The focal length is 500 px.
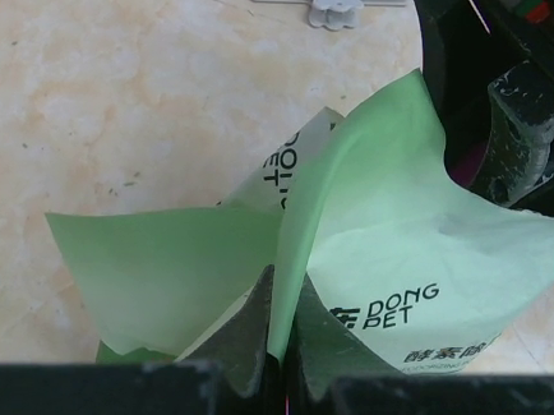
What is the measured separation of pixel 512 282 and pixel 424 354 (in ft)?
0.144

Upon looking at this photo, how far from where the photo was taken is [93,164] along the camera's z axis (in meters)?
0.396

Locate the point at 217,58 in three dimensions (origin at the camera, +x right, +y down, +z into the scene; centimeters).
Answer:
(-5.1, -12.8, 42.9)

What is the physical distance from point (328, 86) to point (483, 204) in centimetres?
28.3

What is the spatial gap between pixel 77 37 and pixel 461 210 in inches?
14.27

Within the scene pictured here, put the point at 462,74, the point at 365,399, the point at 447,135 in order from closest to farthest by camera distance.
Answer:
the point at 365,399 → the point at 462,74 → the point at 447,135

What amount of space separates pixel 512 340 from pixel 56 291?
36.8 centimetres

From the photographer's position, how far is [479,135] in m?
0.194

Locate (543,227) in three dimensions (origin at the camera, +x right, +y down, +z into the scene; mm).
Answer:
(99, 8, 183)

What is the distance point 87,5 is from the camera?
0.423 metres

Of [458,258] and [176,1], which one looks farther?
[176,1]

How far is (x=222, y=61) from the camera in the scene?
1.407 ft

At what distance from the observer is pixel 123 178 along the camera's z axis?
397 mm

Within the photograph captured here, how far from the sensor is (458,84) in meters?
0.169

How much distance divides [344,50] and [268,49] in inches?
2.67

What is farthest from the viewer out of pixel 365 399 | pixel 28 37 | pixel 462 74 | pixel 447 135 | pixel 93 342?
pixel 28 37

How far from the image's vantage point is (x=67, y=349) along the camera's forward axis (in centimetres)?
36.5

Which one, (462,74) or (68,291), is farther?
(68,291)

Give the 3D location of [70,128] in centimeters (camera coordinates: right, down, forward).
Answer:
(-16.4, -6.3, 40.0)

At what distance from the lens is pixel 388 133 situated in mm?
155

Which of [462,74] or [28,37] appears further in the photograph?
[28,37]

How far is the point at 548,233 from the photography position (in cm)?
18.4

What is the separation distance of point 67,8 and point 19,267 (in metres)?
0.218
